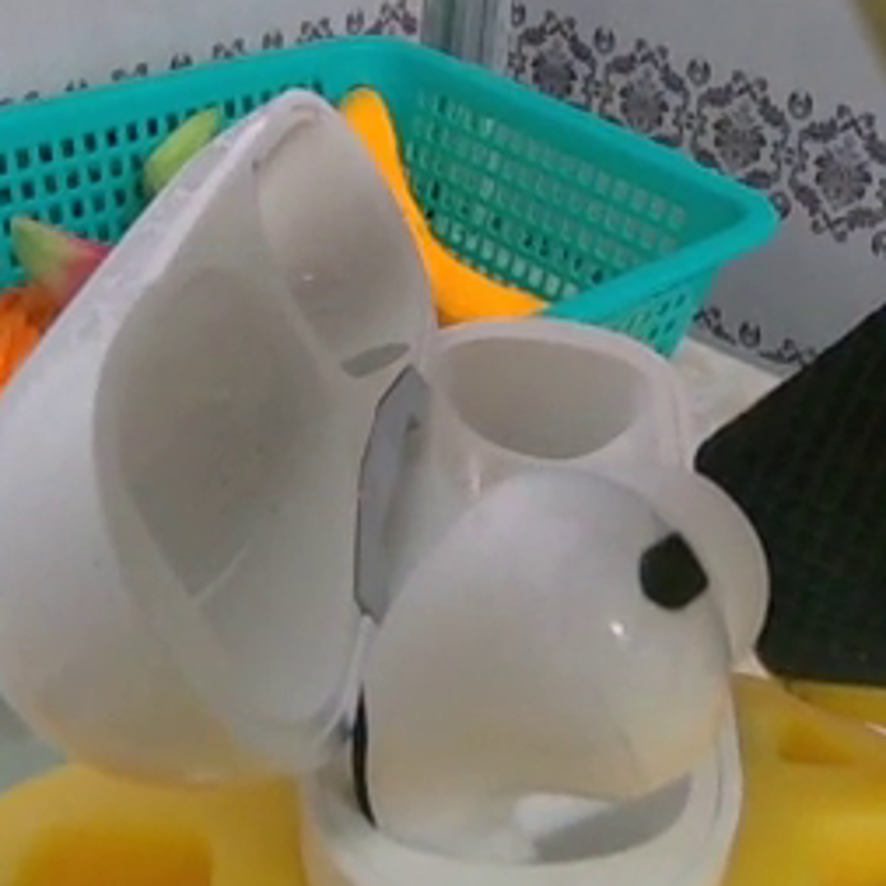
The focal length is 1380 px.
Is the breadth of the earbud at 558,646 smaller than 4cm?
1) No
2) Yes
2
